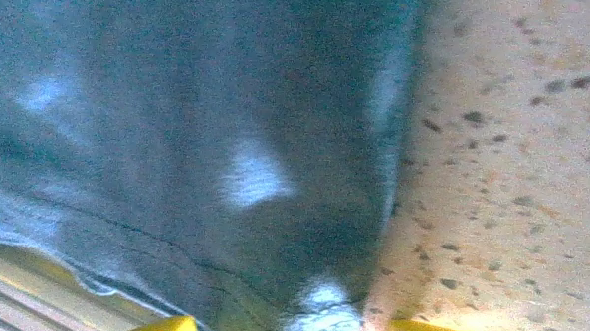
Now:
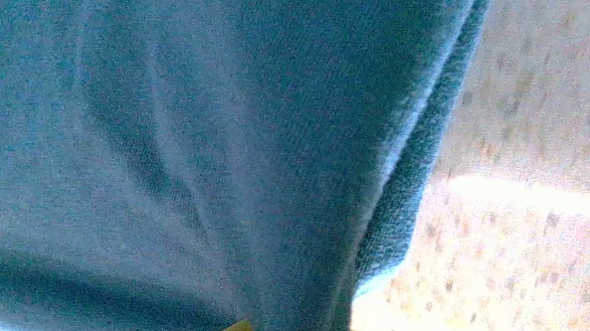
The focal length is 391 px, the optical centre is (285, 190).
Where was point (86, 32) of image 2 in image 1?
out of view
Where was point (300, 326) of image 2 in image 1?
on the gripper
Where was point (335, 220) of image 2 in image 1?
moved
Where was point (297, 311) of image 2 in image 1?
moved
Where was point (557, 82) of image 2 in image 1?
out of view
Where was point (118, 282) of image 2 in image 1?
out of view
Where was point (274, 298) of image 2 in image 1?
moved
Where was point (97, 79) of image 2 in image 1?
out of view
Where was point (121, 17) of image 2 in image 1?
out of view
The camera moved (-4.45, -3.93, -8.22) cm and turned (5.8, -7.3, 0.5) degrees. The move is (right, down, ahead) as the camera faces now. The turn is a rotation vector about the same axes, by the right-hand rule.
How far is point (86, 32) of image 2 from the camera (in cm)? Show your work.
Same point in image 1: out of view, so can't triangulate
Depth by eye ≈ 14.4 cm
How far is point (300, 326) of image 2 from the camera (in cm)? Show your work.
Same point in image 1: it moves with the camera, so can't triangulate
Depth by eye ≈ 8.2 cm
